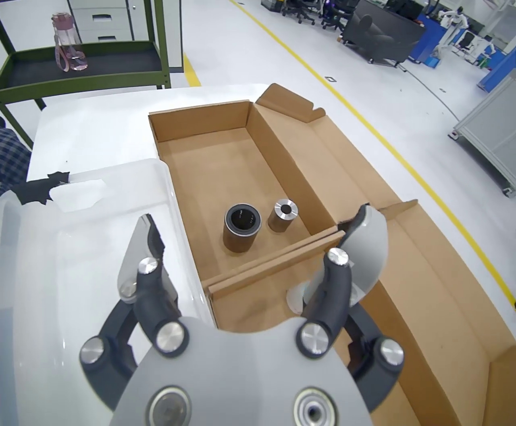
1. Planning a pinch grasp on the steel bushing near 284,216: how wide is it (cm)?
3.7
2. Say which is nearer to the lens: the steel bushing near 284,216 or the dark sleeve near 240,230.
dark sleeve
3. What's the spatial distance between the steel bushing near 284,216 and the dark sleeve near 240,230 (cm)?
8.4
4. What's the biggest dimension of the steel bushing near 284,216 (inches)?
2.4
